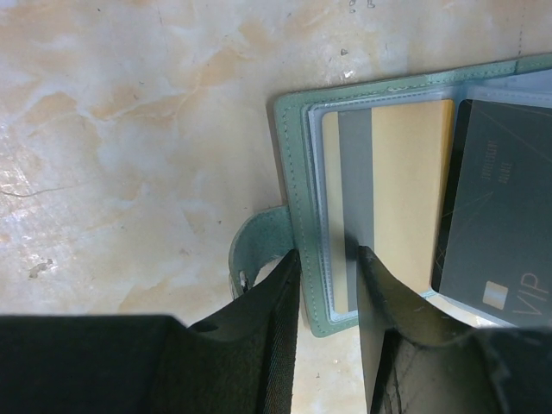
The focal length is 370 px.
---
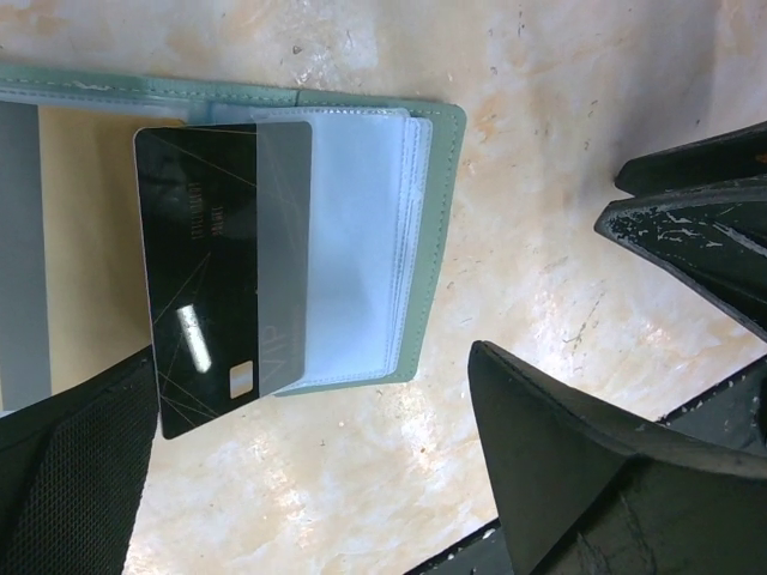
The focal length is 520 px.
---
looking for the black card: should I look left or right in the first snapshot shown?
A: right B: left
A
